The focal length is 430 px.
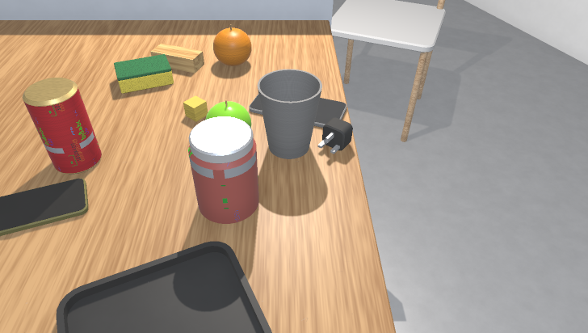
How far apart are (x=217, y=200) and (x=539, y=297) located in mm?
1262

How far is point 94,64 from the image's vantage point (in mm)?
850

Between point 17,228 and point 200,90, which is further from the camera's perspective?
point 200,90

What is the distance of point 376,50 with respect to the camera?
260.6 cm

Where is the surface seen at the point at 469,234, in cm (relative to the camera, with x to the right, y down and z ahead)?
(62.4, 24.2, 154.7)

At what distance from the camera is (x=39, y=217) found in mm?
539

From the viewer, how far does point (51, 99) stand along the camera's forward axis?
20.98 inches

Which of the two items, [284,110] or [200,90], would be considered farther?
[200,90]

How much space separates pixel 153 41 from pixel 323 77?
38.5cm

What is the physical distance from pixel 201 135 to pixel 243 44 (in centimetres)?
37.3

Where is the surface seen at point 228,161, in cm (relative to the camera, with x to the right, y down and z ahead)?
(-7.3, -0.6, 47.7)

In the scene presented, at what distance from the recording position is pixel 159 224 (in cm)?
54.4

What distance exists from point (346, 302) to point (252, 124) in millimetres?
346

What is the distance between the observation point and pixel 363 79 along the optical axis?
234.7 cm

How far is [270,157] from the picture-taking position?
647 mm

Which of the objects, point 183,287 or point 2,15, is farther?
point 2,15

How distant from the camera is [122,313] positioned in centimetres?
44.9
